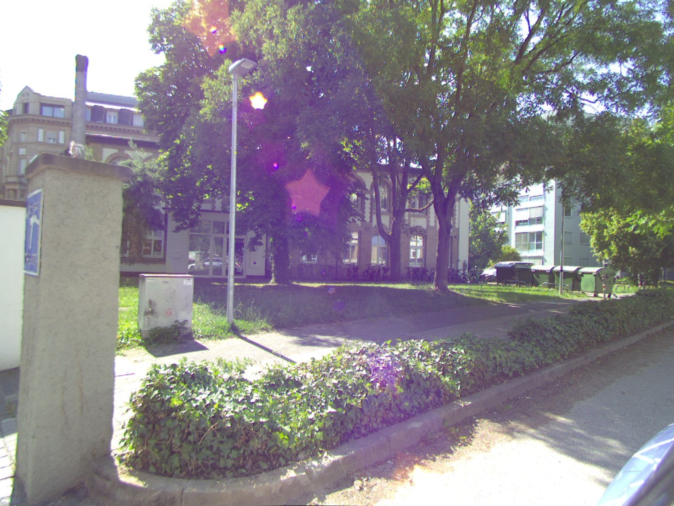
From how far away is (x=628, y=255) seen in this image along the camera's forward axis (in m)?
35.7

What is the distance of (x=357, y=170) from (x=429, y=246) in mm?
7308

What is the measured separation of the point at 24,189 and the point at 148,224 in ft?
116

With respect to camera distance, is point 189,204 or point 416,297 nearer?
point 416,297

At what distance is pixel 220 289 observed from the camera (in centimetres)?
1493

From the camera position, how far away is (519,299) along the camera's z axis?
15090 mm

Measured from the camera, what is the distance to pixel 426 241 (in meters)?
30.2

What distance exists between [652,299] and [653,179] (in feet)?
9.36

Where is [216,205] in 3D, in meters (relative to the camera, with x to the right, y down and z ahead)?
(-7.51, -2.83, 25.60)

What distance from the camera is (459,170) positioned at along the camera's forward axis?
12268mm

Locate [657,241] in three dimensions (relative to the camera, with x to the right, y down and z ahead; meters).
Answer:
(24.72, -0.84, 33.90)

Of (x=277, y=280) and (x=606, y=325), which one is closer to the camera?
(x=606, y=325)

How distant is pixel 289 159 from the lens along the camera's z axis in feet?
36.4

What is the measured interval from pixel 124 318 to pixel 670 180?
41.2ft

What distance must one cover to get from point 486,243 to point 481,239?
89cm

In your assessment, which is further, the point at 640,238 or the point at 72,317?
the point at 640,238

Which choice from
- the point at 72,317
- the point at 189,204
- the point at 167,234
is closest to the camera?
the point at 72,317

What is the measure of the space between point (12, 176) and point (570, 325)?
181ft

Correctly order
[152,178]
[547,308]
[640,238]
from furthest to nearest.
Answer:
[640,238]
[152,178]
[547,308]

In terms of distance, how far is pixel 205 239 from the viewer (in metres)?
25.4

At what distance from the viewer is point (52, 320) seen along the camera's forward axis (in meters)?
6.83

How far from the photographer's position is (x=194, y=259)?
82.6ft

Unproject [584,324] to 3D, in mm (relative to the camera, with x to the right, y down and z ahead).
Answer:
(3977, 1108, 7015)
